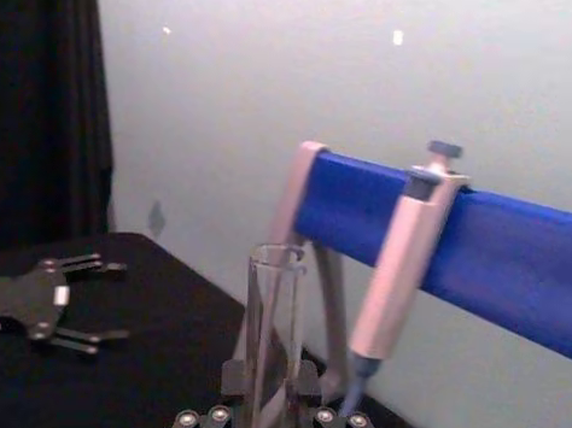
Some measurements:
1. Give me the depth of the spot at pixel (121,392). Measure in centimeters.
47.6 centimeters.
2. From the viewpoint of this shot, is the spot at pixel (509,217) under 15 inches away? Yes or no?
Yes.
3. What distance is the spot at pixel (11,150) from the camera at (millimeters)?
873 millimeters.
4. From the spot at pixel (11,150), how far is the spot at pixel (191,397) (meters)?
0.661 meters.
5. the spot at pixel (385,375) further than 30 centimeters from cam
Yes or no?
Yes.
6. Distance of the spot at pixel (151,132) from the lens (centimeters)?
82.5 centimeters.
